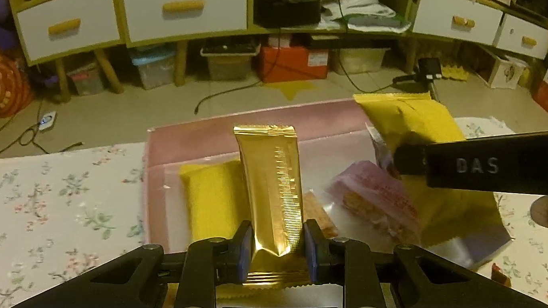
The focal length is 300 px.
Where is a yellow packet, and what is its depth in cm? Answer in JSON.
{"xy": [404, 118], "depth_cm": 17.7}
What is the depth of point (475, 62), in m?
1.20
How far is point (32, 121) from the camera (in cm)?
78.6
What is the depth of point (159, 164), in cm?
25.1
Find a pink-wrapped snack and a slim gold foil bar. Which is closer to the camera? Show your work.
Pink-wrapped snack: at (364, 188), depth ≈ 22.9 cm
Slim gold foil bar: at (268, 148), depth ≈ 17.3 cm
Compare the depths: 17.3 < 22.9
Answer: slim gold foil bar
